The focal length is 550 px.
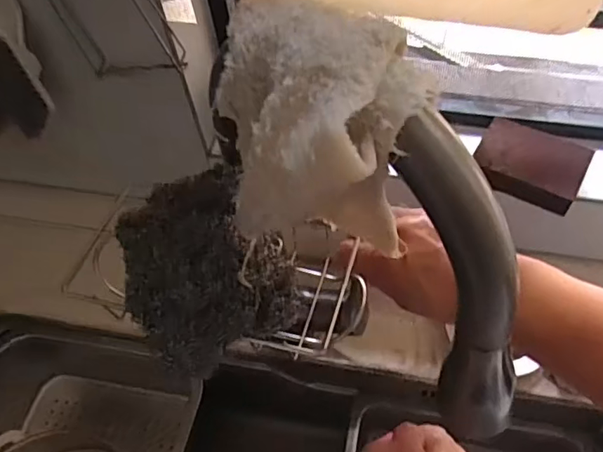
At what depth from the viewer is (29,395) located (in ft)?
2.260

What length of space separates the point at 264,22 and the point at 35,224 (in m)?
0.574

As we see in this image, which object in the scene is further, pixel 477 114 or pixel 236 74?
pixel 477 114

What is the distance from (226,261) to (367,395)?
36.2cm

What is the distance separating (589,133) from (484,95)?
10.5cm

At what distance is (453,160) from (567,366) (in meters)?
0.189

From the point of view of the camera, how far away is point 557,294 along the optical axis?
0.327 meters

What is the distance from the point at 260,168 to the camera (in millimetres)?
224

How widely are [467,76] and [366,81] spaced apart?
408 mm

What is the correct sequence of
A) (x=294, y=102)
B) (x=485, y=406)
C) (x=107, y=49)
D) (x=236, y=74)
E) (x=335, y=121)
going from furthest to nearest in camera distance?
(x=107, y=49) → (x=485, y=406) → (x=236, y=74) → (x=294, y=102) → (x=335, y=121)

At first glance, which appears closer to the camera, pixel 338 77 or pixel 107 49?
pixel 338 77

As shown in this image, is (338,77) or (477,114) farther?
(477,114)

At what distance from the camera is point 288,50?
0.699ft

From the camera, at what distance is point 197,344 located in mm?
302

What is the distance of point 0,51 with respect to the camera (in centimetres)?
44.1

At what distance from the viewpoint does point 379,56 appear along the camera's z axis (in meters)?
0.201

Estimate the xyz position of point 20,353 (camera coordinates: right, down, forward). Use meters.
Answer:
(-0.333, 0.152, 0.666)

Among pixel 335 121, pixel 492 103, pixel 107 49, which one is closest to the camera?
pixel 335 121

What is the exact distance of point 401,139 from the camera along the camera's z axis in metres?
0.204

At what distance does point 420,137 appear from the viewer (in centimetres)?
20.6

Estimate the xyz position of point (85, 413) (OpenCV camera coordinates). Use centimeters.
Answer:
(-28.6, 25.0, 73.8)

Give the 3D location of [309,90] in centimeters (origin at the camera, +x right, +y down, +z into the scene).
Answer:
(0.3, -5.0, 20.7)
